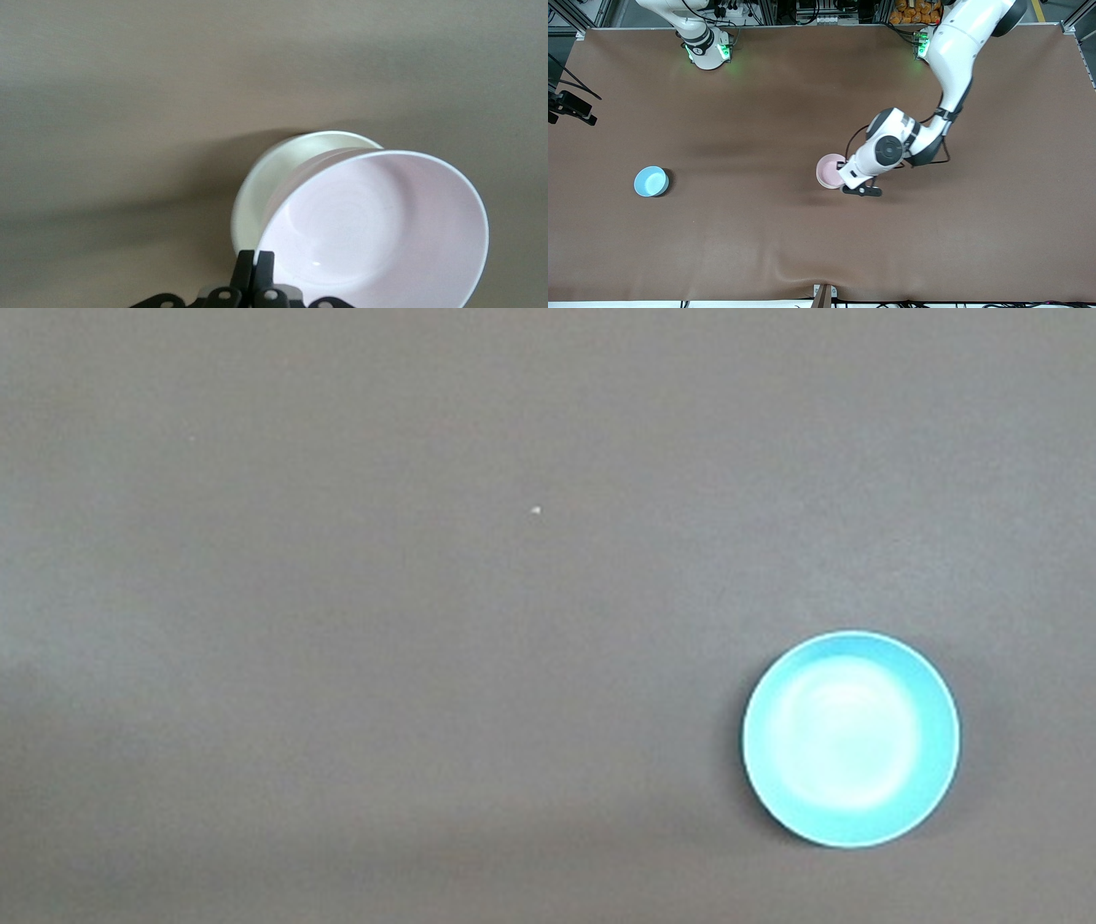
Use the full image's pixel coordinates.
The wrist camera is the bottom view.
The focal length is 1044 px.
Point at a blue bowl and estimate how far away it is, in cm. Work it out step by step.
Pixel: (850, 744)
Endpoints: (740, 739), (959, 739)
Size in pixels = 959 − 740 = 219 px
True size ≈ 12.7 cm
Distance = focal length × true size / size in pixels = 1044 × 12.7 / 219 = 60.5 cm
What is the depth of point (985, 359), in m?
0.604
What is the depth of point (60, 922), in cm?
64.4
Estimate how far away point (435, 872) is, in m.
0.635
